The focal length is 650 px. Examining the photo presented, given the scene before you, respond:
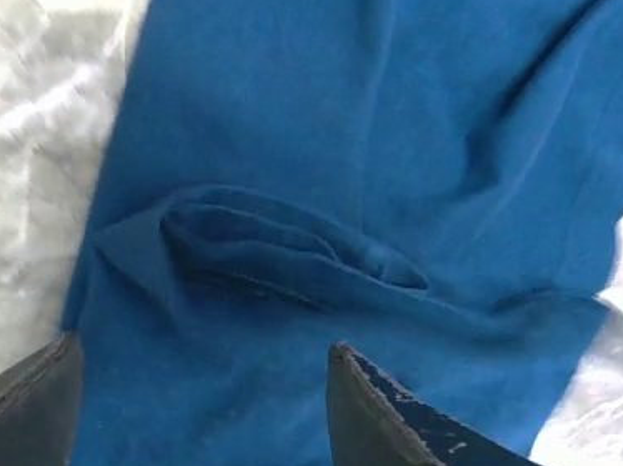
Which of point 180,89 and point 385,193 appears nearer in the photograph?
point 180,89

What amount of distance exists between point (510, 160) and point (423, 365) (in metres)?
0.09

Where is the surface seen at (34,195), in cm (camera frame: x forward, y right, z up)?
(17.9, -7.9, 1.1)

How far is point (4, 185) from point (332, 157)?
107mm

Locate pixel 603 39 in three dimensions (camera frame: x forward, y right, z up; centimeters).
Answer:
(28.0, 11.5, 7.6)

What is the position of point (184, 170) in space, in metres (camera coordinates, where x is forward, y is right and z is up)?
(0.199, -0.039, 0.019)

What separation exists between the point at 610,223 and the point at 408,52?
0.462 ft

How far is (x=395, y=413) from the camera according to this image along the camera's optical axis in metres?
0.10

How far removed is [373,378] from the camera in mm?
121

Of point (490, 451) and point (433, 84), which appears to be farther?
point (433, 84)

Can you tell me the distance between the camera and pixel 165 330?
0.21 meters

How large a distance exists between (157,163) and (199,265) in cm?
3.6

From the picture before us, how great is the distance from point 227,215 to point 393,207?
0.07m

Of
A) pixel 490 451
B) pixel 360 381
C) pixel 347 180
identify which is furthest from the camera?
pixel 347 180

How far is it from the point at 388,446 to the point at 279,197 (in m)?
0.13

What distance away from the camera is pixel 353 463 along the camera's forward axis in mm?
117

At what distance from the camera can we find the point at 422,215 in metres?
0.25

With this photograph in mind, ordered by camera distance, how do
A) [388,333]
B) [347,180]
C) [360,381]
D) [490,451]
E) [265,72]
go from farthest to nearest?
[388,333]
[347,180]
[265,72]
[360,381]
[490,451]

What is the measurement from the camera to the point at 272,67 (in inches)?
8.13

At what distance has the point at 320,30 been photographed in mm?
212

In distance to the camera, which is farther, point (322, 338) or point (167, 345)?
point (322, 338)

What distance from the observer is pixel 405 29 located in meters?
0.23

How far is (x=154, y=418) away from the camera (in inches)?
8.38
